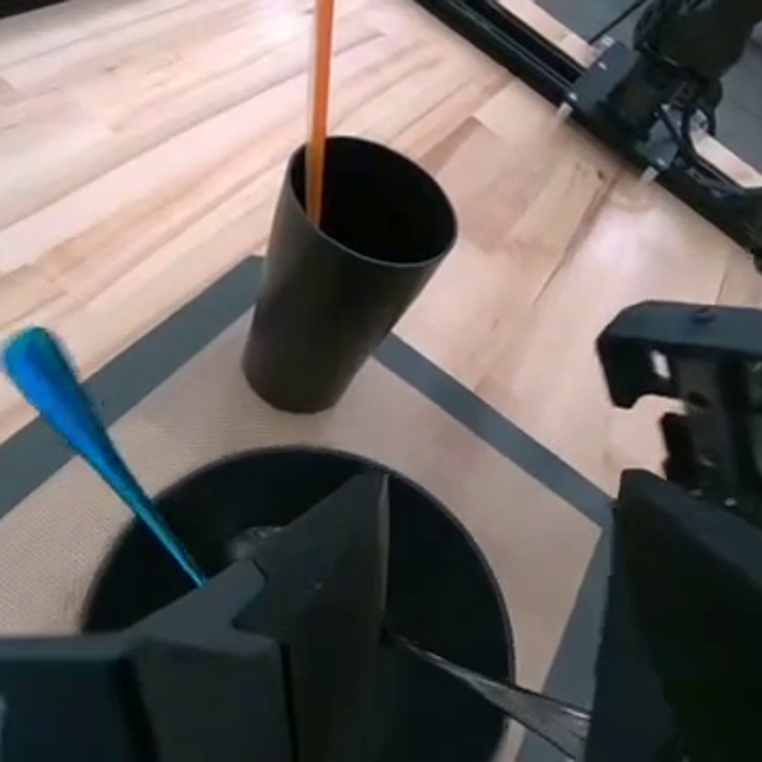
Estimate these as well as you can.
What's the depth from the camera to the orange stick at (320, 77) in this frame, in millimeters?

267 millimeters or so.

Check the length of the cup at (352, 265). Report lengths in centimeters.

Looks like 13.6 centimeters.

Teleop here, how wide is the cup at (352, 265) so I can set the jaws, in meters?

roughly 0.063 meters

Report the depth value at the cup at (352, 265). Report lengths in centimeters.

The depth is 26.8 centimeters.

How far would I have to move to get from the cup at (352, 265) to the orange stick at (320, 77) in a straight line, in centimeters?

approx 7.5 centimeters

